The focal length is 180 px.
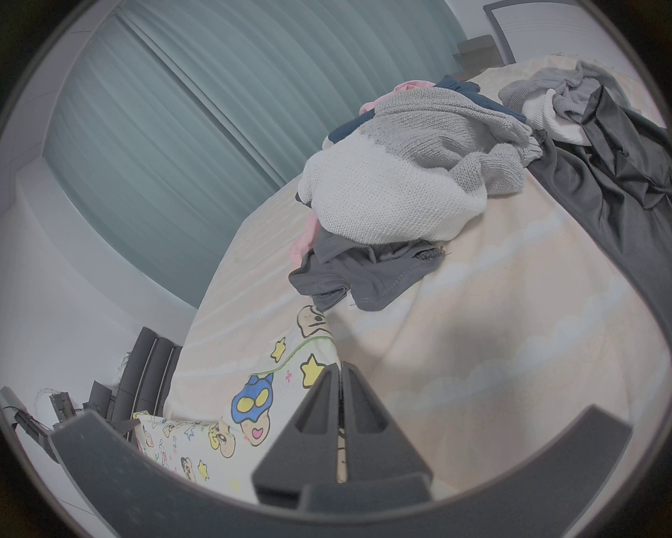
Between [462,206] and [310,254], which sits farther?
[310,254]

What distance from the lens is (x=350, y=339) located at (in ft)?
0.473

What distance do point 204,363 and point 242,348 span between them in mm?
137

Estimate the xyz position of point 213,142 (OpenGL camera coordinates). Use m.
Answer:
(-0.750, 0.786, -0.841)

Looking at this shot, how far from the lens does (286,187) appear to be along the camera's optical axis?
83.7cm

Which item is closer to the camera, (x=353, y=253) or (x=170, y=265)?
(x=353, y=253)

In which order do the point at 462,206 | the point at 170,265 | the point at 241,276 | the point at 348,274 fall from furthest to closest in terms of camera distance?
1. the point at 170,265
2. the point at 241,276
3. the point at 348,274
4. the point at 462,206

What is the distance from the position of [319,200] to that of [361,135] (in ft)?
0.222

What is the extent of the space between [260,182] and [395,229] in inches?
48.07

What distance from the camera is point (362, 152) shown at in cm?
12.4

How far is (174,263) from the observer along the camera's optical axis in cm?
134.6

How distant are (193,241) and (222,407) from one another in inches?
61.54

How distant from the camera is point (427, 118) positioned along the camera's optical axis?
0.388 ft

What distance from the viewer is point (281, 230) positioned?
1.403 feet

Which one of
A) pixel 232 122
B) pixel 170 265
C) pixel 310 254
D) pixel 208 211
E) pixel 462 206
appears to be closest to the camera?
pixel 462 206

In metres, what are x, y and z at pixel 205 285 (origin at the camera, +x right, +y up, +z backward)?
(-1.315, -0.163, -1.603)

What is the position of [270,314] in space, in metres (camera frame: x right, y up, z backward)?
(-0.088, -0.061, -0.236)

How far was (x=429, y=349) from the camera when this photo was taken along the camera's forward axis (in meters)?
0.104

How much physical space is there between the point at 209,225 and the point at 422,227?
5.044 ft

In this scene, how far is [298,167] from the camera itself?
104.3cm

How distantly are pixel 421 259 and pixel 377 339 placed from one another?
0.238ft

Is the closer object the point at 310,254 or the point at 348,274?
the point at 348,274

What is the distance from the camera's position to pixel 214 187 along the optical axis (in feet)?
3.404
